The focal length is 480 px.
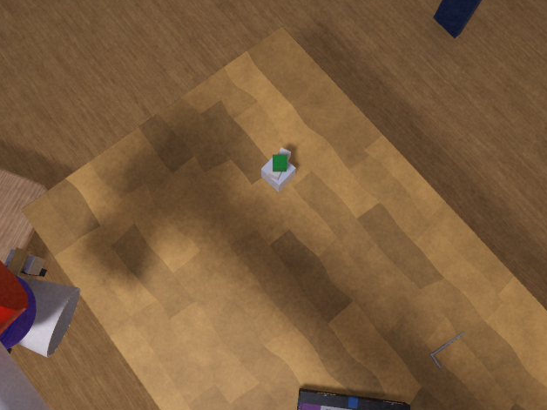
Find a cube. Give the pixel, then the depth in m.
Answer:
(280, 163), 0.864 m

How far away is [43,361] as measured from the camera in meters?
1.723

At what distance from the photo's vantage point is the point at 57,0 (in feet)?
6.922

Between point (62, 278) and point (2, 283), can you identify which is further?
point (62, 278)

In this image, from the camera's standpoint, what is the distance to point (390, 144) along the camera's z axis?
0.975m

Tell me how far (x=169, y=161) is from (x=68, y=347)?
1121 mm

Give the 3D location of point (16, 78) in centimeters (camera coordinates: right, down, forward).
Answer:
(-108.2, -53.3, 201.0)

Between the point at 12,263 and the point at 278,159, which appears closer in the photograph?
the point at 12,263

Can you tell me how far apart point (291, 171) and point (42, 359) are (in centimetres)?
134.5

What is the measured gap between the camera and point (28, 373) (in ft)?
5.619

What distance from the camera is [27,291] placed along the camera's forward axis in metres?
0.469

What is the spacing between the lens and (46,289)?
555 mm

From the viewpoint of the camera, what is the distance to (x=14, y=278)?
357 millimetres

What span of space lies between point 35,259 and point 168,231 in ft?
1.394

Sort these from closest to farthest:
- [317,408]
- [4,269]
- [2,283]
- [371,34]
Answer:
1. [2,283]
2. [4,269]
3. [317,408]
4. [371,34]

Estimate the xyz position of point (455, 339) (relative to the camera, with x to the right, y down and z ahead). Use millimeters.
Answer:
(331, 245, 873)

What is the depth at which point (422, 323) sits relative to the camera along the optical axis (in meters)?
0.885

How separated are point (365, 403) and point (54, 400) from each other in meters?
1.328
